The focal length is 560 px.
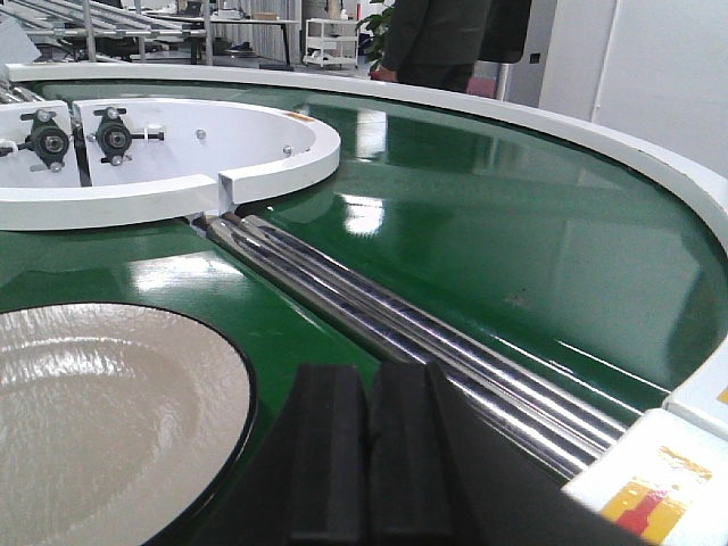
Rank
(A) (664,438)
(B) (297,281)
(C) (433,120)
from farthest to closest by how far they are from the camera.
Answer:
(C) (433,120) > (B) (297,281) > (A) (664,438)

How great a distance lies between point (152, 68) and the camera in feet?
5.013

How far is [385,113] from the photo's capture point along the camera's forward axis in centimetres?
128.1

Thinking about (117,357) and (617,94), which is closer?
(117,357)

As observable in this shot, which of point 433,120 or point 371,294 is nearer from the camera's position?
point 371,294

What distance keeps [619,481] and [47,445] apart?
0.929 ft

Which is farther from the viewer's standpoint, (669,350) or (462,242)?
(462,242)

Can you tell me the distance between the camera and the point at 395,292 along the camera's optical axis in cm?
50.7

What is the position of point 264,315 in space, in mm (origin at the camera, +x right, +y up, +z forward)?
(-79, -48, 452)

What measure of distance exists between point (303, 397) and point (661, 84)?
3150 mm

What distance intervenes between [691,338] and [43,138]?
0.976 meters

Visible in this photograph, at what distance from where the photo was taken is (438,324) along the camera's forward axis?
0.458m

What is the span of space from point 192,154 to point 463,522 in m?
1.102

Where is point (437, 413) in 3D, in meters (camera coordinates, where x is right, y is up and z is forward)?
(0.012, -0.027, 0.095)

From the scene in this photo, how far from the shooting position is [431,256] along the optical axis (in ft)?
1.913

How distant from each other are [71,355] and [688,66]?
3.035 meters

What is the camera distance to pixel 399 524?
74mm

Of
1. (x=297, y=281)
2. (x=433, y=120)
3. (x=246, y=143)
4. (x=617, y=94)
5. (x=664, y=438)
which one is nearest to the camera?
(x=664, y=438)

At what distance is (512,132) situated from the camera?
1.158 m

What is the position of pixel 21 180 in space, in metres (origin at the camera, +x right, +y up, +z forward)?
(-0.572, 0.127, 0.950)

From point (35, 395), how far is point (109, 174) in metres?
0.816

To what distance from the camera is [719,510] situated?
0.250 m

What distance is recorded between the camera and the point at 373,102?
139.3cm
